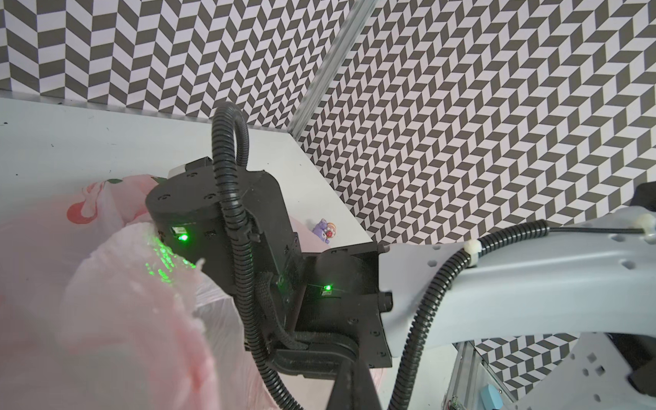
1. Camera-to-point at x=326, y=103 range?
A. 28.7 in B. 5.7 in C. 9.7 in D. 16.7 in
A.
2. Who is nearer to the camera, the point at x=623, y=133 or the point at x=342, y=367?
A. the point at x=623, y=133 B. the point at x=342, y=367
B.
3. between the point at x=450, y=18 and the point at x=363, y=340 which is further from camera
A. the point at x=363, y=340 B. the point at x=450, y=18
B.
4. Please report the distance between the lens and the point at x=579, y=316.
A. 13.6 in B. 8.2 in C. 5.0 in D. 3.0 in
C.
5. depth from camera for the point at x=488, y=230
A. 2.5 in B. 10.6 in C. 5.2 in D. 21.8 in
D.
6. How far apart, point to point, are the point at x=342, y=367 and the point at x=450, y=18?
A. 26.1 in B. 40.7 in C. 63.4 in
A.
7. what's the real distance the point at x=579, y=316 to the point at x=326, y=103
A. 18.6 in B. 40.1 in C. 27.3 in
C.
